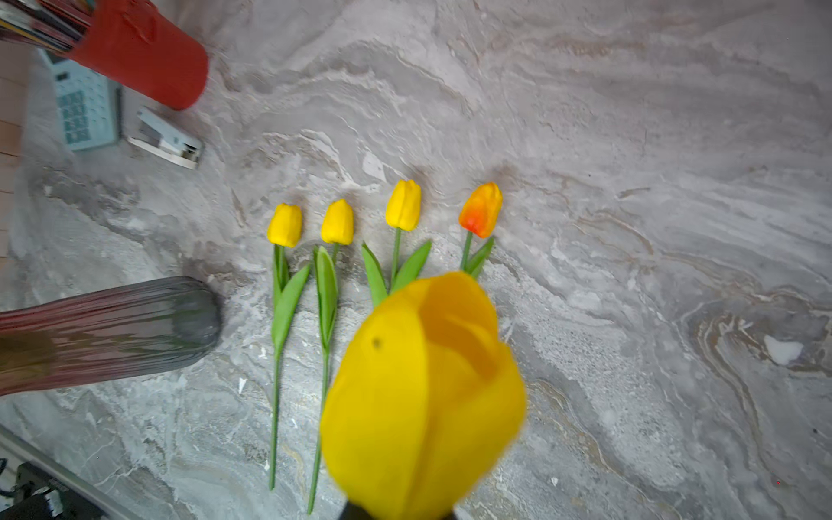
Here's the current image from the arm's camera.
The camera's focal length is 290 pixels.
> What's the yellow flower at 405,199's width in cm? Tell me briefly.
Close to 3 cm.
> Give me the longest visible dimension of the yellow flower at 405,199. (Unit: cm) Answer in a sentence.
I'd put the yellow flower at 405,199 at 4 cm.
> The yellow tulip at 336,230 to the yellow flower at 405,199, how far in cm? Tell me briefly.
About 8 cm apart.
> I want to know how far the yellow tulip at 336,230 is from the camera. (Unit: cm) Tell me briefly.
29 cm from the camera.
